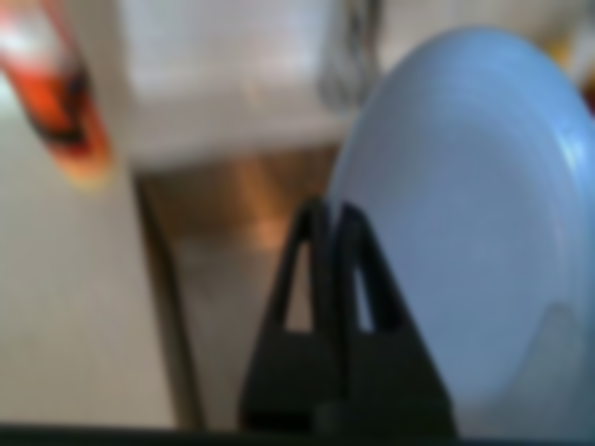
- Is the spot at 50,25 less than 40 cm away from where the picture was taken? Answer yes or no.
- Yes
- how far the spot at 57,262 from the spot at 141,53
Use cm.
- 24.2 cm
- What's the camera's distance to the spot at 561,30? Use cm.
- 59.3 cm
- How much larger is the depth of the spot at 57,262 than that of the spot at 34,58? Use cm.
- 8.4 cm
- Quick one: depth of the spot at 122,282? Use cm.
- 36.3 cm
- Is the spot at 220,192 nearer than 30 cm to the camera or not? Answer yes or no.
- No
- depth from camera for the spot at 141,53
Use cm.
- 44.1 cm
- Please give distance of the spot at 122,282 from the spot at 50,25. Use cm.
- 21.2 cm
